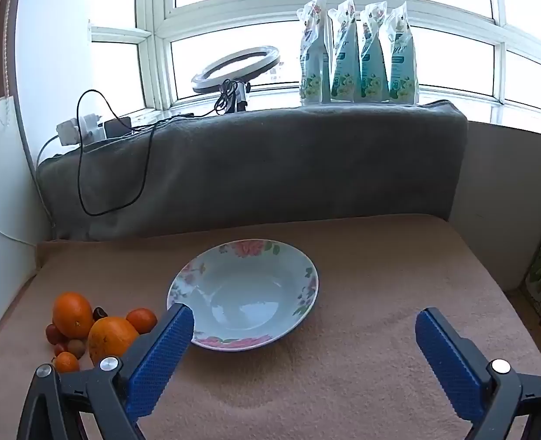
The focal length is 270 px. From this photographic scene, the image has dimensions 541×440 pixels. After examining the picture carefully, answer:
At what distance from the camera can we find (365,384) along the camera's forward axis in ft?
0.654

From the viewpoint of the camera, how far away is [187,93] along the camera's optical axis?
1.104m

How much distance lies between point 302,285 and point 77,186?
418mm

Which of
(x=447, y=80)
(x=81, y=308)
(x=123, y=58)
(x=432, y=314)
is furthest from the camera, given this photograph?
(x=447, y=80)

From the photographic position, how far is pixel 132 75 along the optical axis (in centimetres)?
90.9

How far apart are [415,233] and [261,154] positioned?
265 mm

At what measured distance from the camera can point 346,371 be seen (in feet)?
0.709

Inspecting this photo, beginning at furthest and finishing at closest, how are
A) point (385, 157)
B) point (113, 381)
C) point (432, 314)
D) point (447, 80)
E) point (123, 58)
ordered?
point (447, 80)
point (123, 58)
point (385, 157)
point (432, 314)
point (113, 381)

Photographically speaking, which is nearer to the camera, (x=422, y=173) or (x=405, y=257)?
(x=405, y=257)

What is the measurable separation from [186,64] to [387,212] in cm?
109.9

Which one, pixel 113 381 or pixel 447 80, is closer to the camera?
pixel 113 381

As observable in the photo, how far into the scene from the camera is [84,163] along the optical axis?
0.388 meters

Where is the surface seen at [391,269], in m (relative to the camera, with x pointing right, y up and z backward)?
(0.160, -0.066, -0.326)

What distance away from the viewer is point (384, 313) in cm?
26.9

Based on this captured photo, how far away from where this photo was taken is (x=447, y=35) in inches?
32.10

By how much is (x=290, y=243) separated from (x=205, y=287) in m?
0.142

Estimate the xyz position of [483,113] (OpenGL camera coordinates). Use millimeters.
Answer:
(1049, 563, -962)

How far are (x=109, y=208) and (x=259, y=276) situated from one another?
31.1cm

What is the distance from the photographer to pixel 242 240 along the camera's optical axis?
38.1 cm

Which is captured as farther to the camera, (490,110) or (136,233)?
(490,110)

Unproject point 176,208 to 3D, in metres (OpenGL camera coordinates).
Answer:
(-0.150, 0.019, -0.410)

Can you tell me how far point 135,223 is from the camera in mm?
432

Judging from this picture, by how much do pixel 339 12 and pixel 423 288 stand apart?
55.1 centimetres
